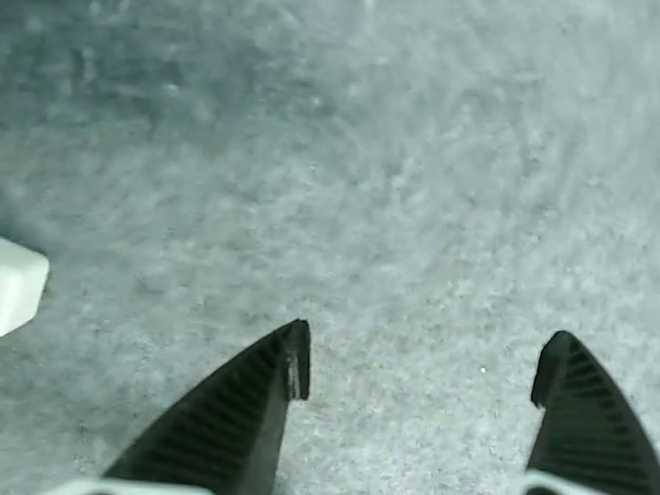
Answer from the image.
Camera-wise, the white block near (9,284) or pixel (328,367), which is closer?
The white block near (9,284).
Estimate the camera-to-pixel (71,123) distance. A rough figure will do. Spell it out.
Eighteen centimetres.
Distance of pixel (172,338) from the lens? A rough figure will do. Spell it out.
Twenty-one centimetres.
